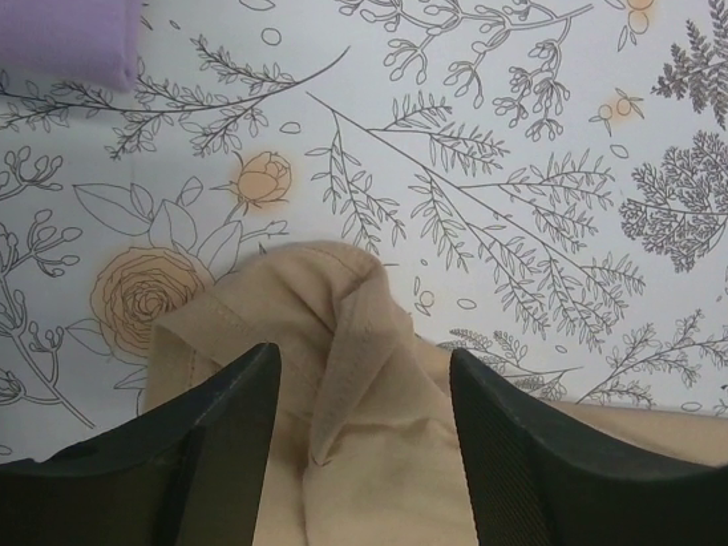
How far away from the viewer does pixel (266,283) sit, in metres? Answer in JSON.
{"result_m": 0.179}
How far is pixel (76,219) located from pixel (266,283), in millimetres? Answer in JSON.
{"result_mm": 64}
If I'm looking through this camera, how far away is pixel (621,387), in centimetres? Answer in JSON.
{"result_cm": 22.1}
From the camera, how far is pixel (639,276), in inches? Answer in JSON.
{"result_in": 8.6}
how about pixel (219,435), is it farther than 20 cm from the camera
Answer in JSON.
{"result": false}
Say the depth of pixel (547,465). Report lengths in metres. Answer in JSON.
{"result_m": 0.068}
